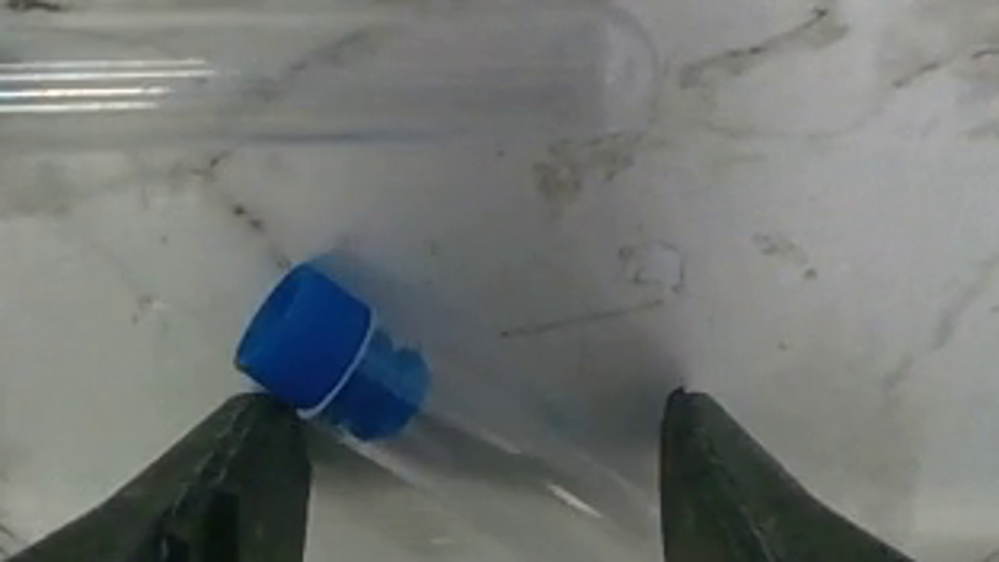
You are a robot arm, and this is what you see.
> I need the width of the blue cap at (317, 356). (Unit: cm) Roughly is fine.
Roughly 1cm.
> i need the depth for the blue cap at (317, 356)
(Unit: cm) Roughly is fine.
Estimated at 14cm.
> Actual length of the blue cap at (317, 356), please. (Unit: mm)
Roughly 20mm.
